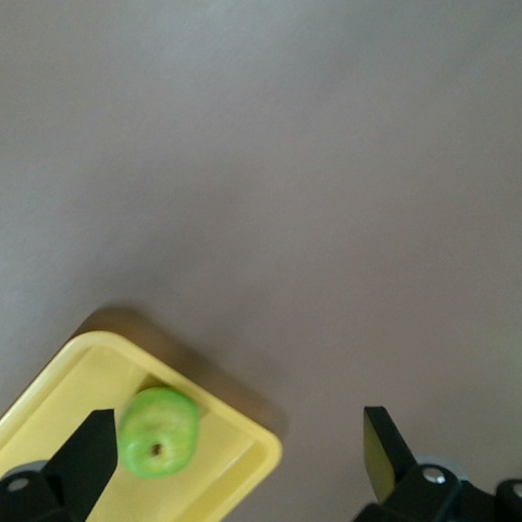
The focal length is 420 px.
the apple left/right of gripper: left
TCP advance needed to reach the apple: 0.200 metres
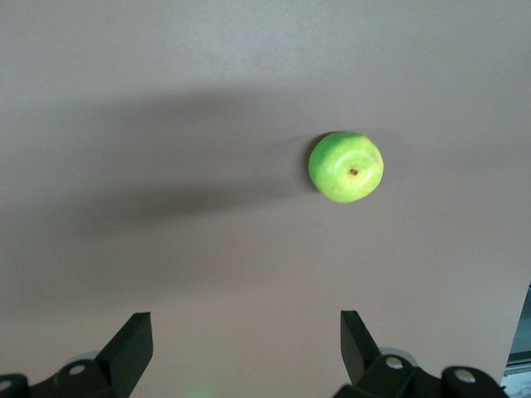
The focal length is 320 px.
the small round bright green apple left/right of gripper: right
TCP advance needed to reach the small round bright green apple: 0.189 metres
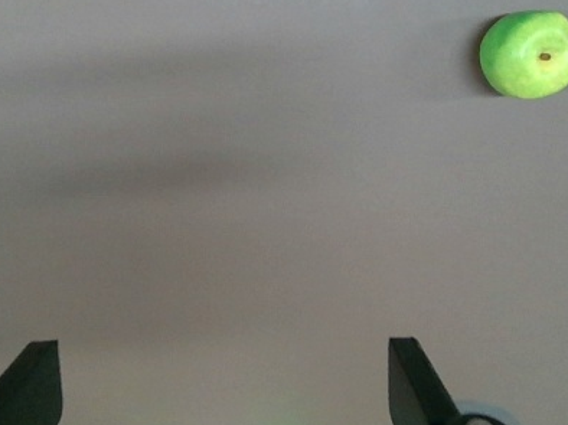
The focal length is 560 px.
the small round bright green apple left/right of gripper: right
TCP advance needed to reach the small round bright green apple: 0.319 metres
